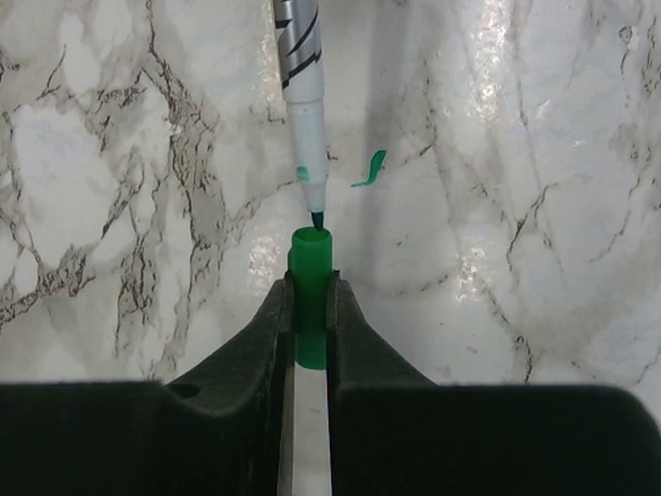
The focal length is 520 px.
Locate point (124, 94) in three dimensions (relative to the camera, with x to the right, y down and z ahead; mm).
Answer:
(-71, -53, 178)

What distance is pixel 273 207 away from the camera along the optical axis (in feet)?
0.573

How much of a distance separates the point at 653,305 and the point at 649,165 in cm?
4.4

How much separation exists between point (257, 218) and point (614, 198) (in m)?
0.114

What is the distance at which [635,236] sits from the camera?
0.158 m

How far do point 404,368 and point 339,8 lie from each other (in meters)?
0.124

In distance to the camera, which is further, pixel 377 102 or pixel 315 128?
pixel 377 102

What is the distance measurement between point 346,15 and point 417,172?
0.055 meters

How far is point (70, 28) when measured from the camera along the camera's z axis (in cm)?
17.7

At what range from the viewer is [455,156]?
0.163m

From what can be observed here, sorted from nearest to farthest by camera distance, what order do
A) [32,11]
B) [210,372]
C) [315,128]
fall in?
[210,372] < [315,128] < [32,11]

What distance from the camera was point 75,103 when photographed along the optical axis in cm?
18.1

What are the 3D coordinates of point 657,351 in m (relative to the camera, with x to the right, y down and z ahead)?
(0.103, 0.033, 0.162)

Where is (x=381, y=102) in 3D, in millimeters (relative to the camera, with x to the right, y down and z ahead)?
(17, -47, 165)

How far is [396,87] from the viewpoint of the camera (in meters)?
0.163

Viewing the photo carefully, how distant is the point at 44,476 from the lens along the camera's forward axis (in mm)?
31

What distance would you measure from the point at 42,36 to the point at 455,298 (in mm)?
170

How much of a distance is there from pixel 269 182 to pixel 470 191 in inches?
2.59

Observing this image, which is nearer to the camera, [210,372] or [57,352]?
[210,372]

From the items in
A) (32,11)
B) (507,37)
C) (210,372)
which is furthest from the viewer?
(32,11)

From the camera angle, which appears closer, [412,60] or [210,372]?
[210,372]

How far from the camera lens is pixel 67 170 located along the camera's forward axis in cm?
18.4

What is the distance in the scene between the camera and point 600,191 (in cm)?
15.8
